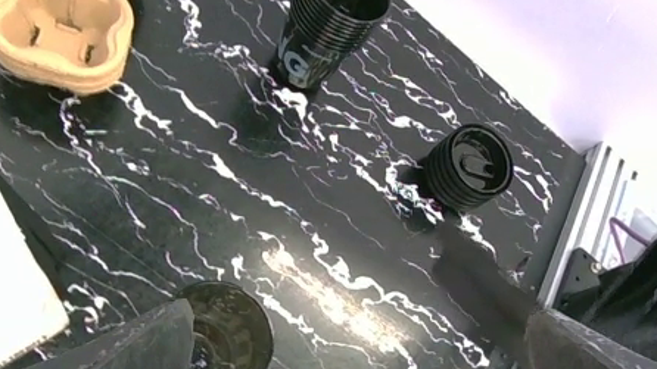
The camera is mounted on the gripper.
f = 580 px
The cup near [327, 8] within 27 inches of the fingers' ends? Yes or no? yes
